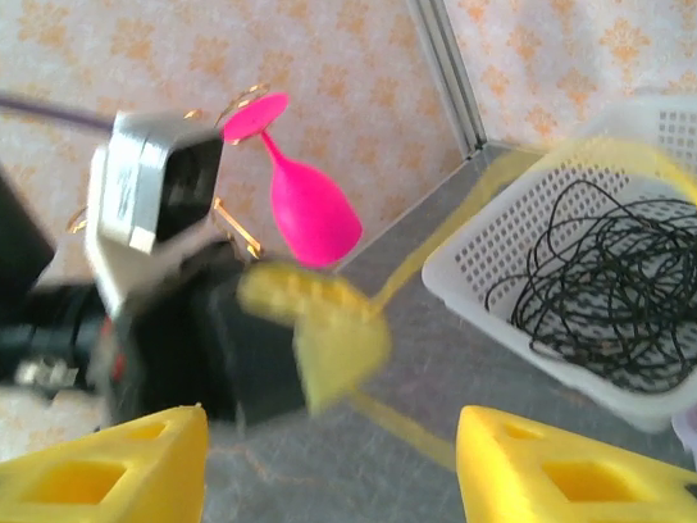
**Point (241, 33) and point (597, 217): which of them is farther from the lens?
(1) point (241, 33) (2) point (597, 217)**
(1) point (241, 33)

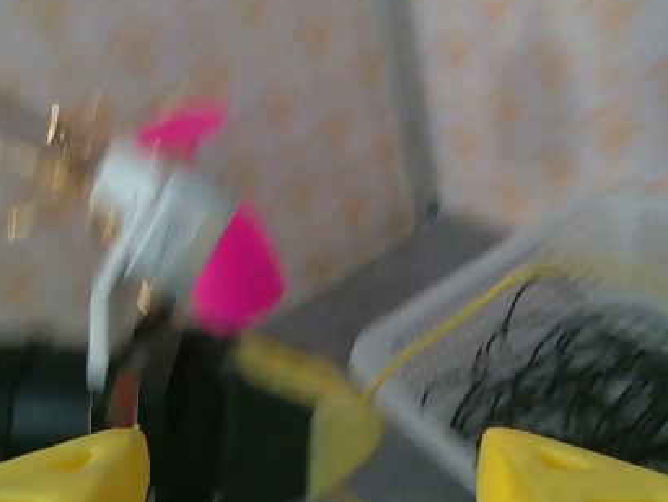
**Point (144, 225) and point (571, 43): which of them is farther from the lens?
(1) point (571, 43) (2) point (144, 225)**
(1) point (571, 43)

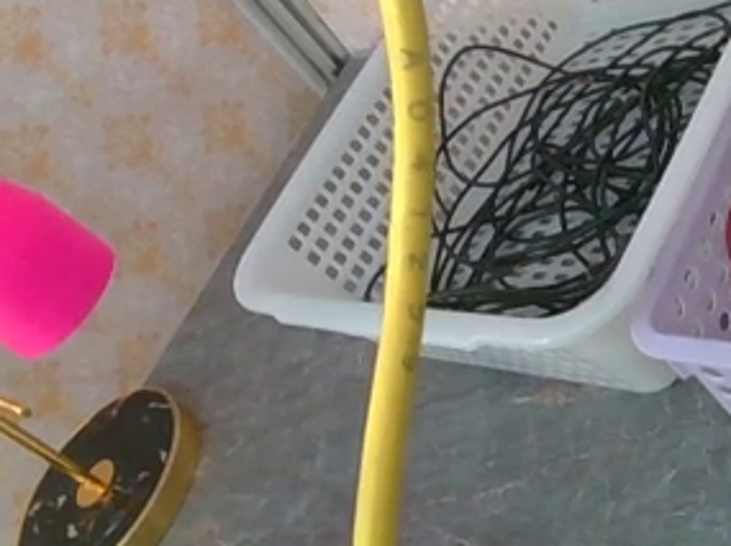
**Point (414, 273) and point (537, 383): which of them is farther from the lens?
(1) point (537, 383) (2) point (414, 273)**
(1) point (537, 383)

